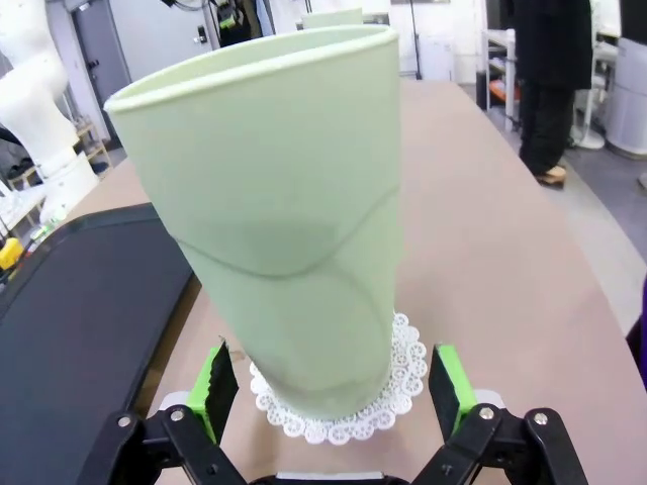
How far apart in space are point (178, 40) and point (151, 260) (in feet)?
13.42

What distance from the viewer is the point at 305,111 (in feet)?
0.23

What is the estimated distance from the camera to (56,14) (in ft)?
8.55

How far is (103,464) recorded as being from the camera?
6.8cm

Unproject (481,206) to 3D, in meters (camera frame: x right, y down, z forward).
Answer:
(0.129, -0.040, 0.284)

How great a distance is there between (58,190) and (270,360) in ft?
2.32

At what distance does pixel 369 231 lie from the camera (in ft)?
0.34

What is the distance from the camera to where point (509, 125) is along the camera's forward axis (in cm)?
236.7

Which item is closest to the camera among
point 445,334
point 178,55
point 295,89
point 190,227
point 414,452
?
point 295,89

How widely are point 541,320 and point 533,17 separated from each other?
1.85 m

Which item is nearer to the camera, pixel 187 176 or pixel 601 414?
pixel 187 176

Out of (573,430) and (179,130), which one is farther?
(573,430)

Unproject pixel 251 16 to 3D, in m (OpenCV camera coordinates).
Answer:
(-0.773, -2.445, 3.149)

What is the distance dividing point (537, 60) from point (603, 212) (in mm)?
856

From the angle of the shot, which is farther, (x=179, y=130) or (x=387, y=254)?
(x=387, y=254)

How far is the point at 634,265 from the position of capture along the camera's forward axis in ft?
3.99

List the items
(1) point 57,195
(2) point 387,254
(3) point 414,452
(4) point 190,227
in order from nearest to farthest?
1. (4) point 190,227
2. (2) point 387,254
3. (3) point 414,452
4. (1) point 57,195

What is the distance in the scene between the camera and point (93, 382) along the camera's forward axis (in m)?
0.20

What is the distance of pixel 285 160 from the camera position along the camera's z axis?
7.6 cm

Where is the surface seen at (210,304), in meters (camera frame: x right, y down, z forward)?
(-0.080, 0.035, 0.245)

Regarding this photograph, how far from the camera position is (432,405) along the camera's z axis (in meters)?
0.16

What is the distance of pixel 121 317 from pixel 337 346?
0.651 feet

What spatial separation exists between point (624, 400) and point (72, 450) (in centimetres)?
31.1
